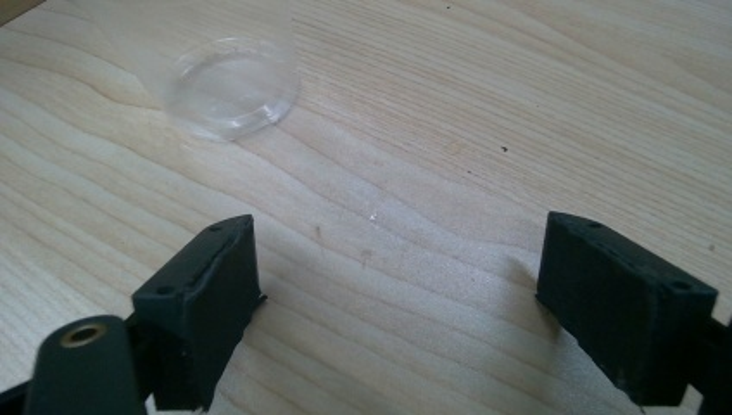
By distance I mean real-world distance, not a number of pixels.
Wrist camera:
Please give distance of the point at (625, 306) from the point at (392, 398).
Answer: 5.4 centimeters
Does the point at (176, 156) appear deeper in the image than the point at (232, 362)? Write 1 for yes and 0 for no.
Answer: 1
Figure out whether the point at (392, 398) or the point at (648, 158) is nearer the camera.
Answer: the point at (392, 398)
